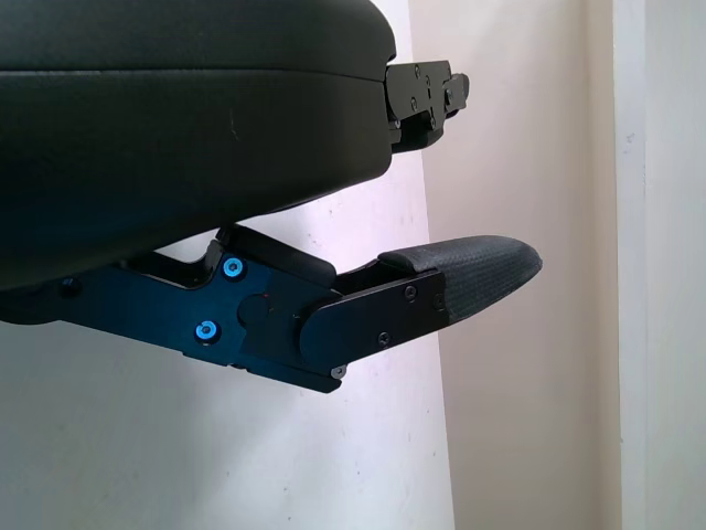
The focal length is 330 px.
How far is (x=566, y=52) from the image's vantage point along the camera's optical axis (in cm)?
39.1

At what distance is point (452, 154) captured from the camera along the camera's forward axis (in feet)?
1.489

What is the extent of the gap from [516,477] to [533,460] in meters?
0.039

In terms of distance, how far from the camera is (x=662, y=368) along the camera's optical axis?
0.404 m

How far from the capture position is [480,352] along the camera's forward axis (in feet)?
1.585

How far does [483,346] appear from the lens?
0.481 meters

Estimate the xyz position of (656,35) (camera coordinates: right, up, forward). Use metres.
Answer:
(0.347, 0.245, 0.348)

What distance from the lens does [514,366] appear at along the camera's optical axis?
0.470 metres

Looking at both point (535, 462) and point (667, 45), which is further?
point (535, 462)

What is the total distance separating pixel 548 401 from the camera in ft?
1.513

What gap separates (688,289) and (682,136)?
0.180 m

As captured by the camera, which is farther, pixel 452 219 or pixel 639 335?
pixel 452 219

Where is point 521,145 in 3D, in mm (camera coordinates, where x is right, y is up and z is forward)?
(230, 145, 426)

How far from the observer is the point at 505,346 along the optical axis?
0.470 m

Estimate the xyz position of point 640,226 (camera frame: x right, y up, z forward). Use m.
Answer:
(0.278, 0.028, 0.304)

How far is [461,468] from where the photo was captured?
516 millimetres

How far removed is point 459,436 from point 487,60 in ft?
1.775

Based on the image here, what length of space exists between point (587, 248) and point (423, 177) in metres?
0.228

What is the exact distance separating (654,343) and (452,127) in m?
0.376

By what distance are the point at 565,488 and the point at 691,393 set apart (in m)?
0.216
